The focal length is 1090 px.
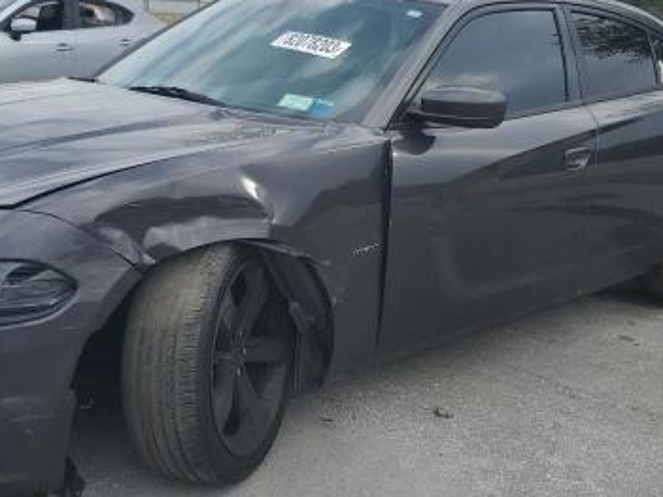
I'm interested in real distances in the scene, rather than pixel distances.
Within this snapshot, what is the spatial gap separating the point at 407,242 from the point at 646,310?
7.78 feet

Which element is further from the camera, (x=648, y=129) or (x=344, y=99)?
(x=648, y=129)

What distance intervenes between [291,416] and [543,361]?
1.33 m

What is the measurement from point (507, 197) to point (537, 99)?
54cm

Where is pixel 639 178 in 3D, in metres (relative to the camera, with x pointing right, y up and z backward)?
(1.33, 0.30, -4.82)

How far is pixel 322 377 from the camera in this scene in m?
3.47

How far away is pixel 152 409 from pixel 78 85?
1.69 meters

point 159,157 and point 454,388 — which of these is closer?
point 159,157

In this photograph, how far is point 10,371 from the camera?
8.62 feet

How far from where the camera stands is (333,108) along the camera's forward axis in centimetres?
367

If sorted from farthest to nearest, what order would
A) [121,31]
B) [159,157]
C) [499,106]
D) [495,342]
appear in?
[121,31]
[495,342]
[499,106]
[159,157]

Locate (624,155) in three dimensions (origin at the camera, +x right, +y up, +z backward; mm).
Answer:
(1230, 391, -4684)

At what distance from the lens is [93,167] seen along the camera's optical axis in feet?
9.53

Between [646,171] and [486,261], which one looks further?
[646,171]

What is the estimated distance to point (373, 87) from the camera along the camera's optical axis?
12.2 feet

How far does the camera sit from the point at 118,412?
10.8 feet

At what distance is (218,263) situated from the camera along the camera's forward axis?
2974 mm

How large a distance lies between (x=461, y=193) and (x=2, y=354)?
1.78 m

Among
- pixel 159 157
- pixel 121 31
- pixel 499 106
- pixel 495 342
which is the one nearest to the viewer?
pixel 159 157

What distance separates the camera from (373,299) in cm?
353

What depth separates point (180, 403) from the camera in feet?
9.51

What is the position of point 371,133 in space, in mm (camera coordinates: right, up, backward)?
(128, 374, -3554)

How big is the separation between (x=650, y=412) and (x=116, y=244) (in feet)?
7.60
